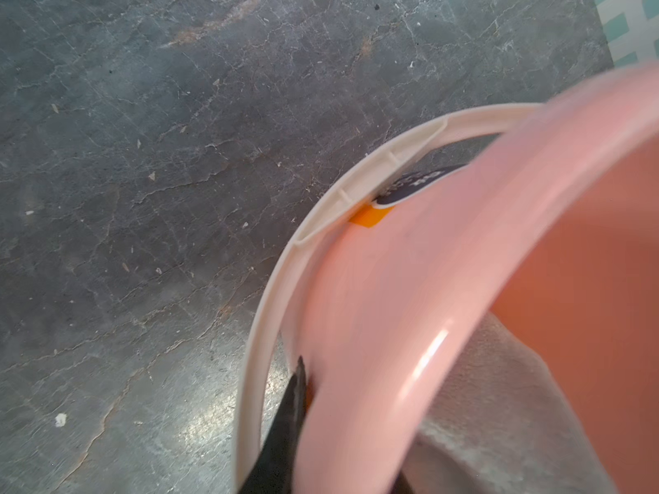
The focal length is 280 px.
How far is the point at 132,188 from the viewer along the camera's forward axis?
20.3 cm

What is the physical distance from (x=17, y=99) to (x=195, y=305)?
0.581 feet

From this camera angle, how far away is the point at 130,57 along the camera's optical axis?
0.675 ft

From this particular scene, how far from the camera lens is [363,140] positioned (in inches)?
10.71

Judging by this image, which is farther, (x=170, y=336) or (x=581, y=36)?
(x=581, y=36)

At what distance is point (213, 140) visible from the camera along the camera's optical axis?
22.4 centimetres

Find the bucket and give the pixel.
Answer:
[441, 278]

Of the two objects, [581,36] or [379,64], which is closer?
[379,64]

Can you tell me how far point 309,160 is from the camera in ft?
0.83

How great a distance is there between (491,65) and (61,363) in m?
0.50

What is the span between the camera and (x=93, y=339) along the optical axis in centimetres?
19.2

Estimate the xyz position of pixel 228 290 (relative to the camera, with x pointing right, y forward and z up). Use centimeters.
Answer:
(-8.2, 22.4, -3.3)

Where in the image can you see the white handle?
[270, 320]

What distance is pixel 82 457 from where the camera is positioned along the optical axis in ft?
0.62

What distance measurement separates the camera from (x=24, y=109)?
0.18 m

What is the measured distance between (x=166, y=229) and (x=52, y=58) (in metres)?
0.14

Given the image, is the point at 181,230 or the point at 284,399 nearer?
the point at 284,399

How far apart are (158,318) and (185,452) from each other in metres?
0.10

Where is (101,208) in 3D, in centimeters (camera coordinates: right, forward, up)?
(-16.6, 19.6, 2.6)
